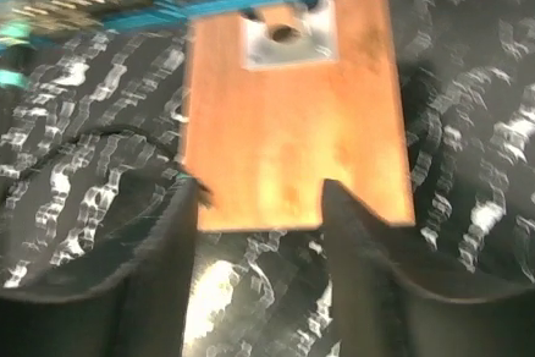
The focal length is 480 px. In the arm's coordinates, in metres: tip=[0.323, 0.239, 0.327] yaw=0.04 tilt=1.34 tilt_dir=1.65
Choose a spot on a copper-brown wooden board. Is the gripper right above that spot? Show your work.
Copper-brown wooden board: at (272, 131)
Going straight down, the gripper lands at: (335, 305)
Gap right in the image ≈ -0.050 m
Gap up in the image ≈ 0.167 m
Image right, in the arm's axes = (cos(yaw), sin(yaw)) = (cos(0.04), sin(0.04)) = (0.999, 0.040)
Image up, in the arm's axes = (-sin(yaw), cos(yaw)) = (-0.040, 0.999)
Move = gap right * image right + gap up * image up = -0.050 * (0.999, 0.040) + 0.167 * (-0.040, 0.999) = (-0.057, 0.165) m
Goal = tip + move = (0.323, 0.239) + (-0.057, 0.165) = (0.266, 0.404) m
Length of the move = sqrt((-0.057)^2 + 0.165^2) = 0.175 m
Lined up (within 0.02 m)? 0.175 >= 0.02, so no
